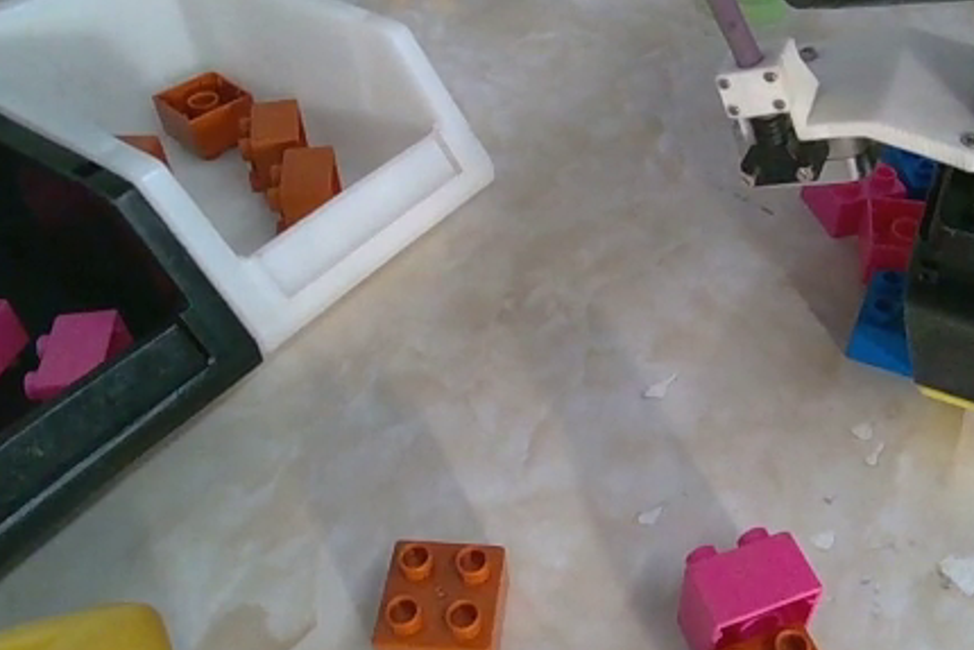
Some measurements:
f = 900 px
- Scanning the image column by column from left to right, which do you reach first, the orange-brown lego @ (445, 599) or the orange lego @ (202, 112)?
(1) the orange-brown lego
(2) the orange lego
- 2
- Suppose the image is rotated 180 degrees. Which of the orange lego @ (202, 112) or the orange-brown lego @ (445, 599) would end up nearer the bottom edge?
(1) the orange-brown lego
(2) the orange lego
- 2
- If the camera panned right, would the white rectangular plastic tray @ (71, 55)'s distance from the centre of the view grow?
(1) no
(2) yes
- 2
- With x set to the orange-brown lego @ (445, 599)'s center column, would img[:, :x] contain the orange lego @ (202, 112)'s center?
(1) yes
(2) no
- 1
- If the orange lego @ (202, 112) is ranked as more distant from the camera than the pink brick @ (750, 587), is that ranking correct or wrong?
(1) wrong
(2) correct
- 2
